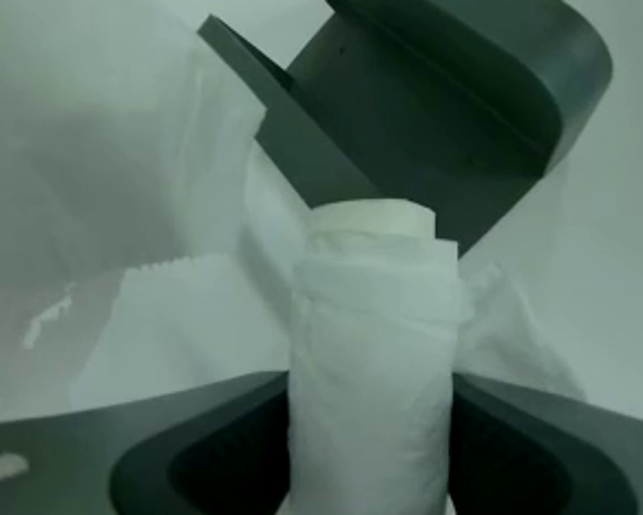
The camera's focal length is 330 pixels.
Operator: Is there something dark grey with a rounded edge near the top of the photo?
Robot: Yes, there is a dark grey object with a rounded edge near the top.
Operator: Which one's nearer, the spot at pixel (277, 310) or the spot at pixel (429, 164)?
Robot: the spot at pixel (429, 164)
Operator: Looking from the camera, how much further away is the spot at pixel (133, 317) than the spot at pixel (268, 208), in metres?
Robot: 0.089 meters
Operator: What is the distance between the camera and the holder @ (423, 82), in metres?
Robot: 0.155 meters
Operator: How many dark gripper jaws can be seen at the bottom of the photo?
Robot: Two jaws.
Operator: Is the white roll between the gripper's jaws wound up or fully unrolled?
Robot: It is wound up into a roll.
Operator: How far is the spot at pixel (635, 76) from me, looking through this camera, in metres?
Robot: 0.094 meters
